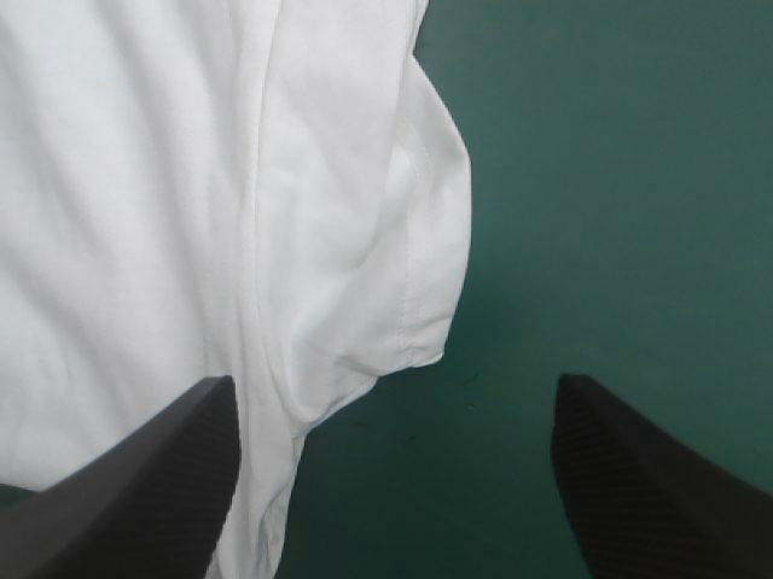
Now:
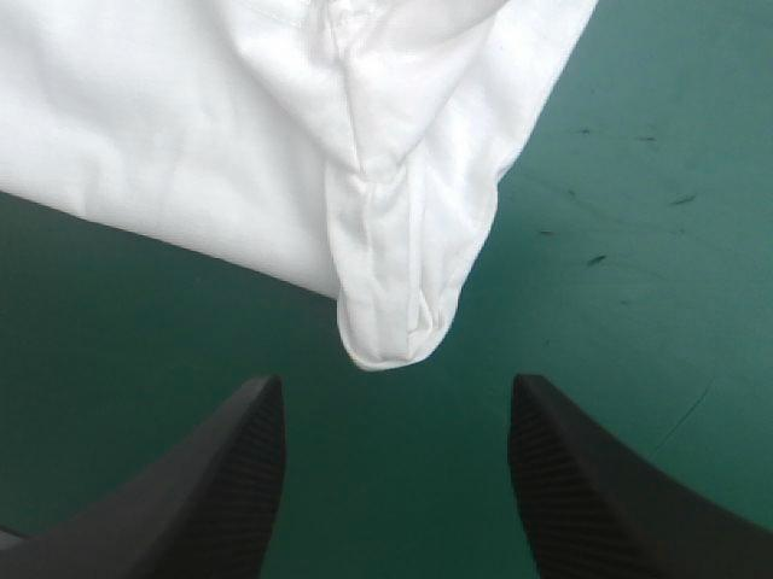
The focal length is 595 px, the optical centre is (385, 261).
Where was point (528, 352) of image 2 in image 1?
[363, 530]
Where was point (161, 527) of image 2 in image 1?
on the gripper
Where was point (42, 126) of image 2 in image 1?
out of view
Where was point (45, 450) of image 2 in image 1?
out of view
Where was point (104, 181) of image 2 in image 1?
out of view
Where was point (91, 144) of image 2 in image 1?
out of view
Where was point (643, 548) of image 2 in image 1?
on the gripper
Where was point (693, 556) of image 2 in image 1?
on the gripper
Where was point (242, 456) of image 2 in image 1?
on the gripper
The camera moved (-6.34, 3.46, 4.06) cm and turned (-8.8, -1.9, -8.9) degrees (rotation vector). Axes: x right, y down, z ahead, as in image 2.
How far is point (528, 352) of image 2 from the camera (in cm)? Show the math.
Match in image 1: (363, 530)
Lens distortion: small
Without the rotation = (363, 530) rotated by (8.8, 1.9, 8.9) degrees = (351, 422)
Disparity in x = 351 − 528 = -177 px
Pixels from centre = 351 − 385 = -34 px
Depth = (focal length × move right − pixels from centre × move ahead) ÷ disparity = (595 × (-6.34) − (-34) × 4.06) ÷ (-177) = (-3772.3 − (-138.04)) ÷ (-177) = -3634.26 ÷ (-177) = 20.5 cm
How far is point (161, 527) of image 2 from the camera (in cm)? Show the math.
Match in image 1: it moves with the camera, so can't triangulate
Depth by eye ≈ 6.9 cm
